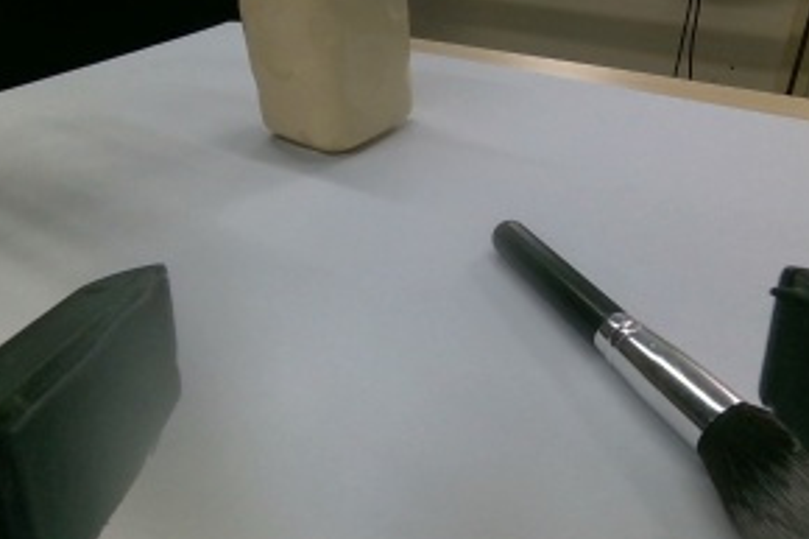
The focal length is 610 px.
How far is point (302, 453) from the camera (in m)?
0.193
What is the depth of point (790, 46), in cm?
128.2
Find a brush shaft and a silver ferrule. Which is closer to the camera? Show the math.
Brush shaft: pixel (559, 280), depth ≈ 23.7 cm
Silver ferrule: pixel (682, 392), depth ≈ 18.3 cm
Depths: 18.3 < 23.7
Closer to the camera: silver ferrule
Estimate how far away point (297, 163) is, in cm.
37.1
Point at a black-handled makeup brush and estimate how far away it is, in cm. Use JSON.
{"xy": [796, 518], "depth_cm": 14.7}
